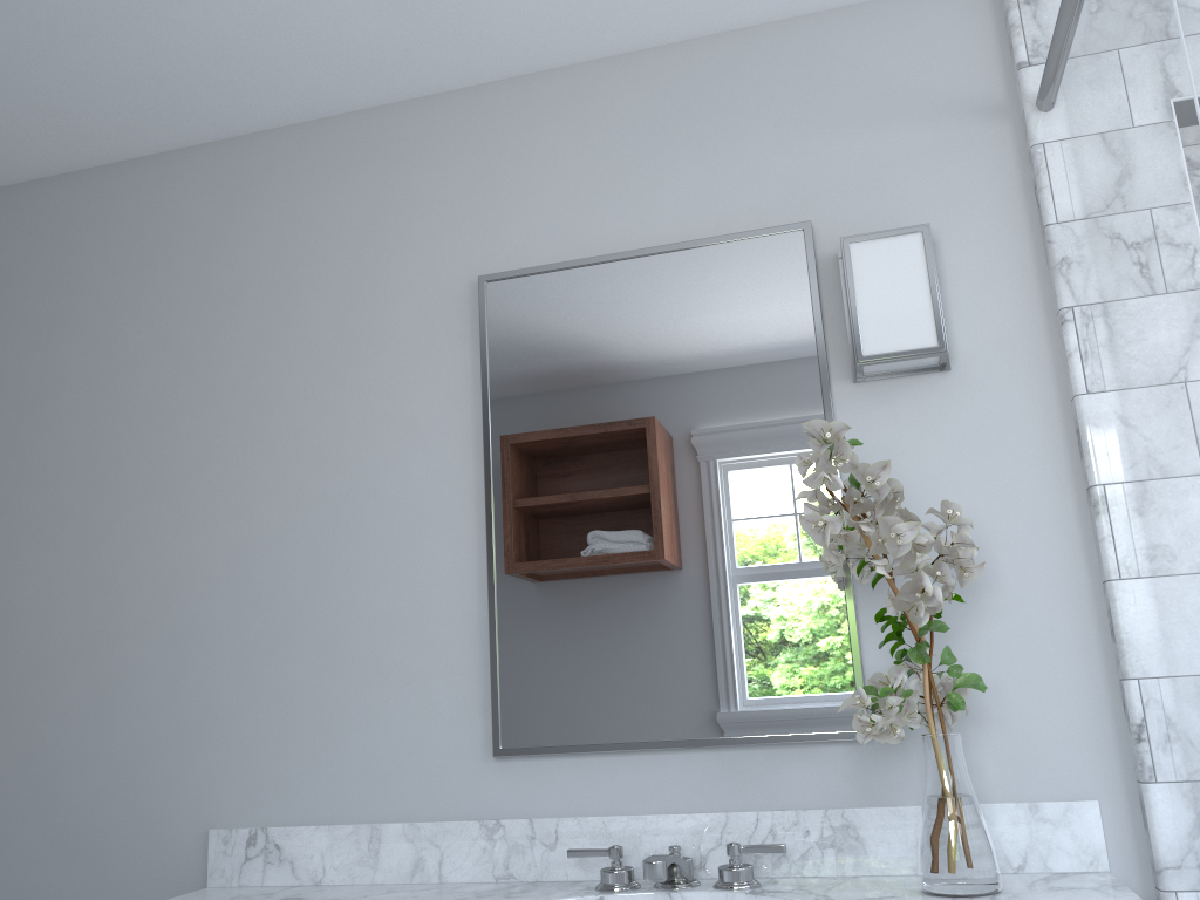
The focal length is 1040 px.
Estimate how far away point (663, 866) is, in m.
1.732
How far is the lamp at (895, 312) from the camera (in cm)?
193.0
